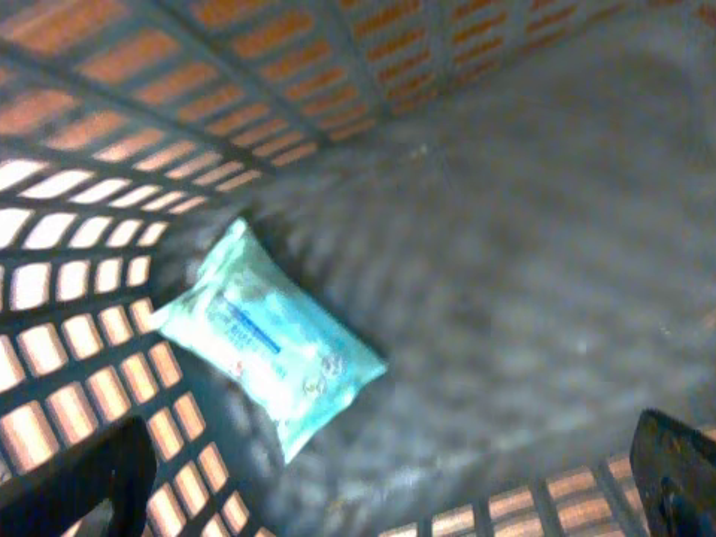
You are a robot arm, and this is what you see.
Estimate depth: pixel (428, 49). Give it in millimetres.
212 millimetres
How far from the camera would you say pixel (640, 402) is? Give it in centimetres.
27.9 centimetres
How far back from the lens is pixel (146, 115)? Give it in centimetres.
18.4 centimetres
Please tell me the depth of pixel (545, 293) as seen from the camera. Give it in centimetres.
28.5 centimetres
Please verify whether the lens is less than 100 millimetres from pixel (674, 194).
nope
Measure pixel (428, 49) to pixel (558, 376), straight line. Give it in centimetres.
20.2 centimetres
